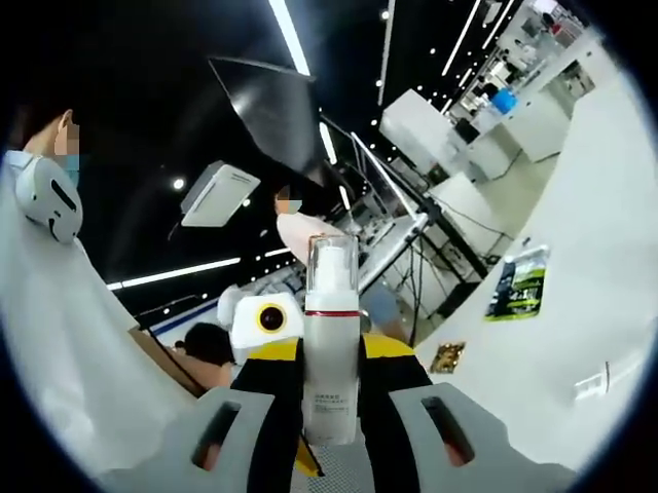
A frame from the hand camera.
> Hey, which is nearer the camera, the point at (354, 96) or the point at (239, 99)?
The point at (239, 99).
> Hey, which is nearer the camera, the point at (216, 252) or the point at (344, 84)?
The point at (344, 84).
> Hey, which is nearer the camera, the point at (501, 156) or the point at (474, 357)?
The point at (474, 357).
> I'm wondering how far the point at (344, 84) is from the point at (402, 160). In m, please.
Around 2.77 m.
